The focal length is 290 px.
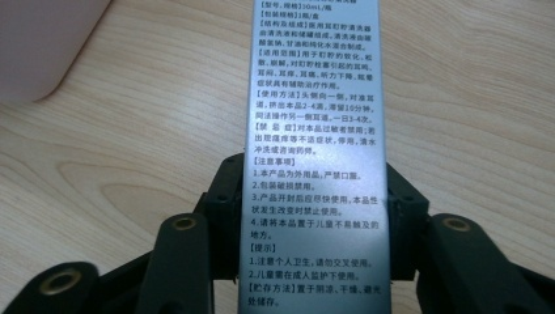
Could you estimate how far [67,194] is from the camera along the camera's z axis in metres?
0.153

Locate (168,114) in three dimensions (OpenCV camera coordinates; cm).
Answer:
(-6.2, -2.4, 16.2)

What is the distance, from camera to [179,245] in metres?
0.063

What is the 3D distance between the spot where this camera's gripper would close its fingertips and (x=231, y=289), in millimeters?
75

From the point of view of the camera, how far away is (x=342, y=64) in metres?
0.079

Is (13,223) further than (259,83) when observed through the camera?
Yes

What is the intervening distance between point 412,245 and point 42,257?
0.176m

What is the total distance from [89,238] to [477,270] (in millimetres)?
168

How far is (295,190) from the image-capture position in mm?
73

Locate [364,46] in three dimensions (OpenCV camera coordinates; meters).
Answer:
(0.025, -0.031, 0.080)

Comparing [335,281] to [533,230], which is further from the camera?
[533,230]

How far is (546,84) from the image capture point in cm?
16.7

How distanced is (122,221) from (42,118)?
0.252 feet

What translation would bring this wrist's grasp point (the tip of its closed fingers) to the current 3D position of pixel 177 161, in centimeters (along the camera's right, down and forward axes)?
(-6.4, -0.4, 4.4)

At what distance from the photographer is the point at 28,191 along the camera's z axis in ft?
0.502

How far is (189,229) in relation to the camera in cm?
6.8

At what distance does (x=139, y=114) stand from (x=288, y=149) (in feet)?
0.397

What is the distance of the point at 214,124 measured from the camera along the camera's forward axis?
161 millimetres

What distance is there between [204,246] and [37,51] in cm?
15.1

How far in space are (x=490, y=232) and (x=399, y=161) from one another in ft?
0.196

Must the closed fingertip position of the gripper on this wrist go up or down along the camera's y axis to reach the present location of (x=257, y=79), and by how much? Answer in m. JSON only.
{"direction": "up", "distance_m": 0.028}

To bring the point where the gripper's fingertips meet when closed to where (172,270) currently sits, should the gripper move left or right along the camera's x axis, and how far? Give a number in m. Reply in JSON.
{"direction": "left", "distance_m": 0.029}

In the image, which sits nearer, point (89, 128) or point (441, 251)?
point (441, 251)

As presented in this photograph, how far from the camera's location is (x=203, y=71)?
0.547 ft

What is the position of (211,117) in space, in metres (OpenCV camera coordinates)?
(-0.037, -0.022, 0.162)
